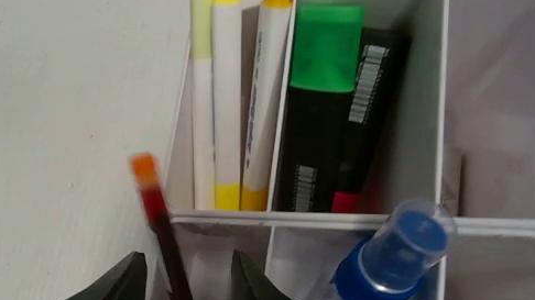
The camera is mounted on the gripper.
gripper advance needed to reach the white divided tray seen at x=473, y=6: 8.4 cm
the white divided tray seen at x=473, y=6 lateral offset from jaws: 10.8 cm right
